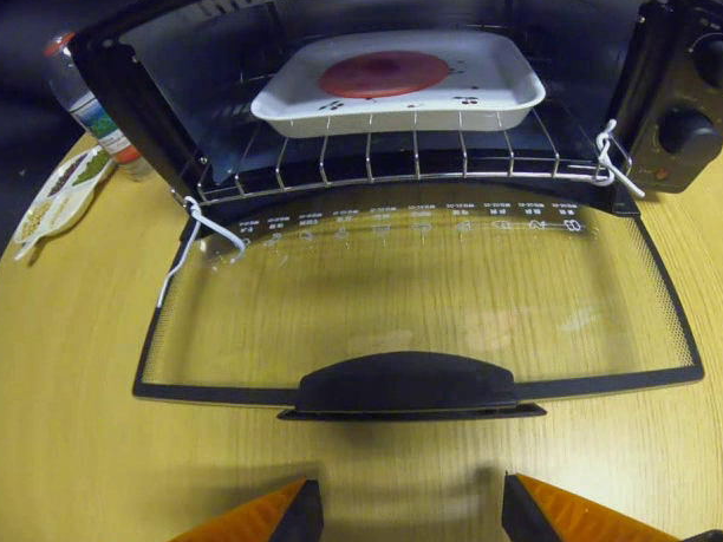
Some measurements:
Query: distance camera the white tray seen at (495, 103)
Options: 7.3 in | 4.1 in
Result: 7.3 in
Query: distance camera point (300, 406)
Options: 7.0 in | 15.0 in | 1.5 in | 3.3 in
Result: 7.0 in
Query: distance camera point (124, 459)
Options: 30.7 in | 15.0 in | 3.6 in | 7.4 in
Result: 7.4 in
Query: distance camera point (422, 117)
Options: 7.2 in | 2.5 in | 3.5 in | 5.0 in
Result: 7.2 in
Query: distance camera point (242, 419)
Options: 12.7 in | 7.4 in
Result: 7.4 in
